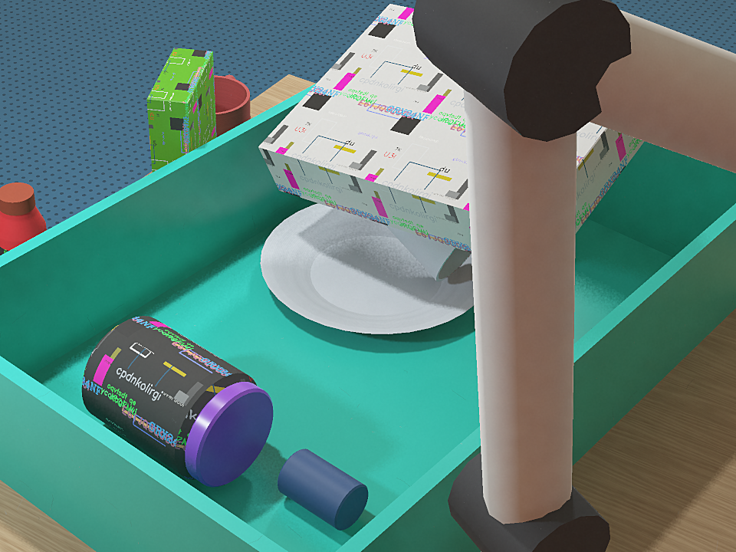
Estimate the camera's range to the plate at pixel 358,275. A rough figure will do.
1260 millimetres
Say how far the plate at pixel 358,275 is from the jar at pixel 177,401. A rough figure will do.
296 millimetres
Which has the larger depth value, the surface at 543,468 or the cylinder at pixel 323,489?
the cylinder at pixel 323,489
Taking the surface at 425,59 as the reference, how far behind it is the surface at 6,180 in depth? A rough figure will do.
1457 millimetres
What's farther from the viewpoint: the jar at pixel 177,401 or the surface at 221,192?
the surface at 221,192
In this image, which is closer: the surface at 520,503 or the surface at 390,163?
the surface at 520,503
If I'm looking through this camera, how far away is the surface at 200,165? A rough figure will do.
1206 millimetres
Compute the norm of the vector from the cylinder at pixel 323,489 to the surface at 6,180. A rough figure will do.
1836 millimetres
